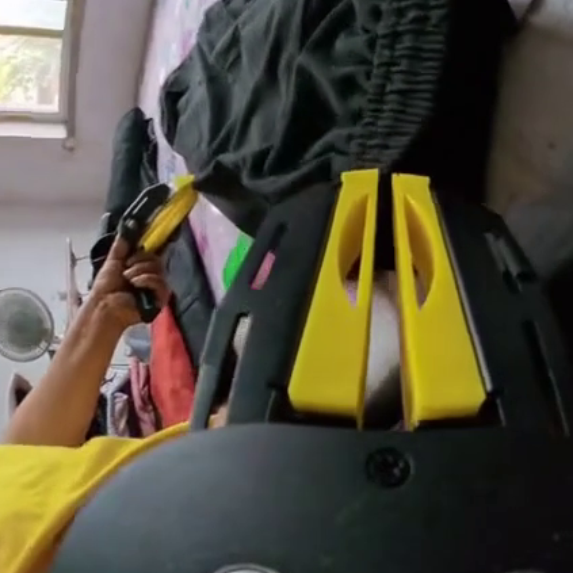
* **range to point (62, 164):** 2.388 metres
* **point (164, 374) z-depth:** 0.739 metres
* **nearer of point (295, 301) and point (49, 60):** Point (295, 301)
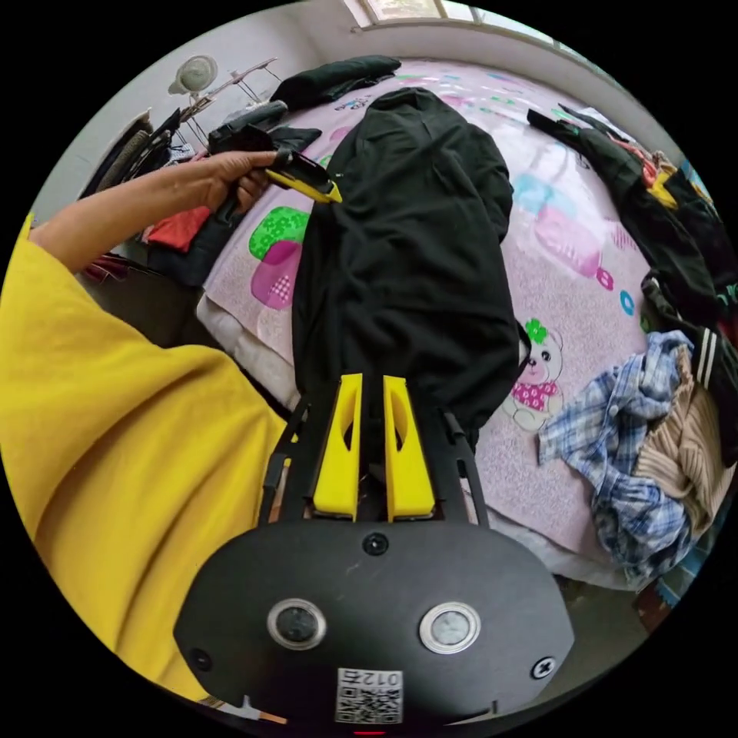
* **range to point (537, 324):** 0.231 metres
* **point (554, 279) z-depth:** 0.225 metres
* **nearer of point (361, 202) and point (507, 515):** Point (507, 515)
